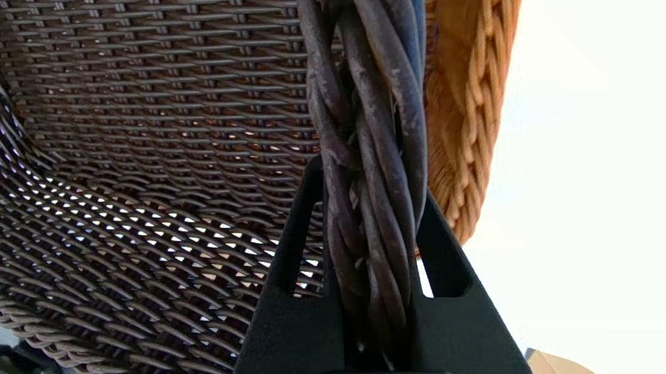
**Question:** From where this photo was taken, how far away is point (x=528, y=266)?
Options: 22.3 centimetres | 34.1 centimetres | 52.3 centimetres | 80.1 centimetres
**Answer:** 34.1 centimetres

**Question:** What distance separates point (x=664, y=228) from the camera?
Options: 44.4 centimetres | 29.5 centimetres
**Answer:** 29.5 centimetres

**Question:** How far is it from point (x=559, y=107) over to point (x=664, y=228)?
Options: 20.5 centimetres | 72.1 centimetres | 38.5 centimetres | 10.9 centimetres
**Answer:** 10.9 centimetres

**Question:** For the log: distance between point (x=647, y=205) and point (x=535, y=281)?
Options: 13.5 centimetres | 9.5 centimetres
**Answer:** 9.5 centimetres

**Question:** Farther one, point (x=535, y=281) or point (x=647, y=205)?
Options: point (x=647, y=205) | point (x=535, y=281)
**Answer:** point (x=535, y=281)

